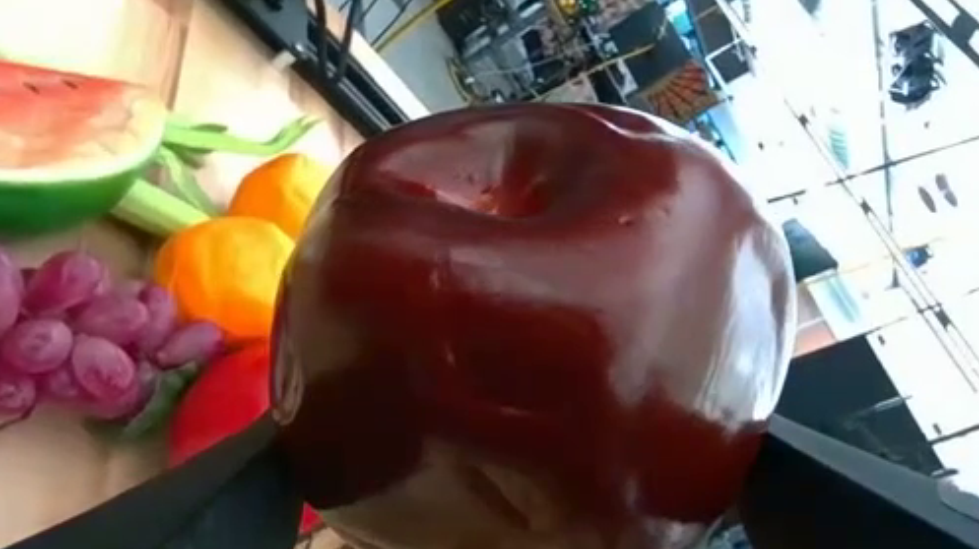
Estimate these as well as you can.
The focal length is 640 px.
- Suppose a robot labels objects in order along a horizontal pass, and the red apple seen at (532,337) gets a later label than the orange seen at (221,258). Did it start at the left or right?
= left
- After swapping the positions of the orange seen at (221,258) and the red apple in an editor, which side of the orange seen at (221,258) is the red apple on, right or left?
= left
- Of the orange seen at (221,258) and the red apple, is the orange seen at (221,258) the one that isn't nearer the camera?
= yes
- Towing the orange seen at (221,258) and the red apple away from the lens together, is the orange seen at (221,258) the trailing one?
= no
